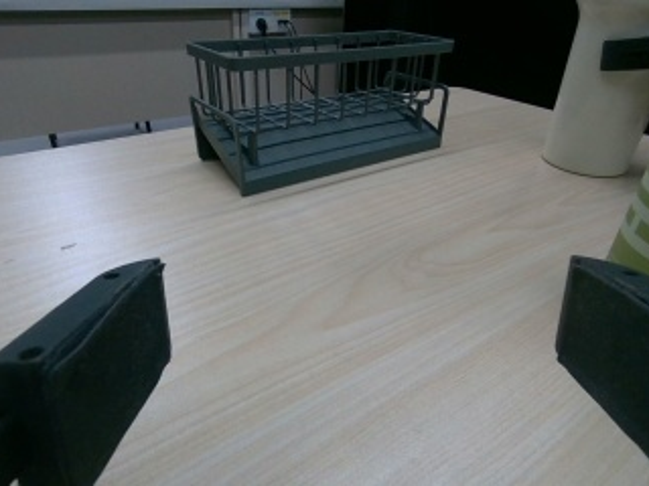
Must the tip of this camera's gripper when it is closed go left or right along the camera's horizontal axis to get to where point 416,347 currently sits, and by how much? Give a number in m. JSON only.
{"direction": "right", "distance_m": 0.034}

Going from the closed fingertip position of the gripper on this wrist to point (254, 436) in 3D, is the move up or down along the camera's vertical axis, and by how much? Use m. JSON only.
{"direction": "down", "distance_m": 0.068}

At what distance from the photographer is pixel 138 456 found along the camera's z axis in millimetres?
162

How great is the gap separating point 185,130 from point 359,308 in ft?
1.155

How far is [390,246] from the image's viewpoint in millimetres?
294

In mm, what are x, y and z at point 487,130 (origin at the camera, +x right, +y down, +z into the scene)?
(196, -135, 525)

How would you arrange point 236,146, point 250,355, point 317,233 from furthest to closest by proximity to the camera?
point 236,146
point 317,233
point 250,355

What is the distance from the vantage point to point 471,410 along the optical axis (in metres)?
0.183

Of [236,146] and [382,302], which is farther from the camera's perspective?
[236,146]

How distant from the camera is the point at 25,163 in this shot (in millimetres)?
403

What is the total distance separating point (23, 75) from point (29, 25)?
0.481ft

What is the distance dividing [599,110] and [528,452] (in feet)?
1.089

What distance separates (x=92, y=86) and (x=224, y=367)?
59.90 inches

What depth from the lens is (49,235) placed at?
0.294 m

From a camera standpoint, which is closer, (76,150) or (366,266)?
(366,266)

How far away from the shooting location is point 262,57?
307mm

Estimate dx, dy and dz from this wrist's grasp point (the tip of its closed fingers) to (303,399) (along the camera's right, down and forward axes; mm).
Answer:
(-20, 59, 73)

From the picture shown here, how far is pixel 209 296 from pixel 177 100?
1533 mm

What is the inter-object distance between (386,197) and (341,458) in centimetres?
23.0

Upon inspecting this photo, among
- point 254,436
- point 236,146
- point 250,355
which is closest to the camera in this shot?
point 254,436

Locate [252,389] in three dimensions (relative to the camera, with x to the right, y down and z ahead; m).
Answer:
(-0.031, 0.063, 0.190)

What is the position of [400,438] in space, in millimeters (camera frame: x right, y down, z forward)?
(30, 76, 171)

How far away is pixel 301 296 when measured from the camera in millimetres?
246

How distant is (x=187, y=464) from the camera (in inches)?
6.30

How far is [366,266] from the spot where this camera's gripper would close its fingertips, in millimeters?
161

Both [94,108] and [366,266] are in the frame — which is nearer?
[366,266]

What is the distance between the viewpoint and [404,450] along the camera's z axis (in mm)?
166
